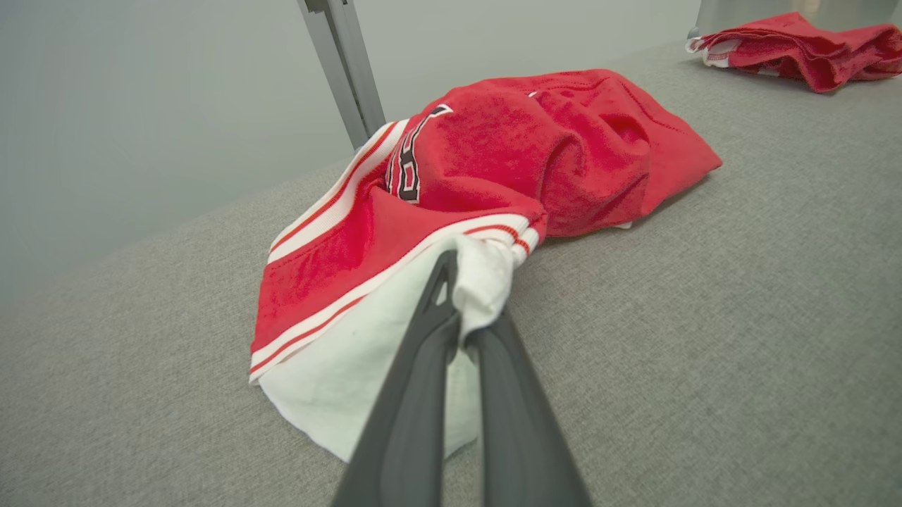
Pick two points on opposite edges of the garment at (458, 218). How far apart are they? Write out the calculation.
Real size ≈ 30.5 cm
Edges: (252, 382), (631, 83)
Size in the image = √((631 - 252)² + (382 - 83)²) = 483 px
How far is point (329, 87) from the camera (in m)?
0.576
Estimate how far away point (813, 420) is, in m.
0.134
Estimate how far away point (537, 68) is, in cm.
75.8
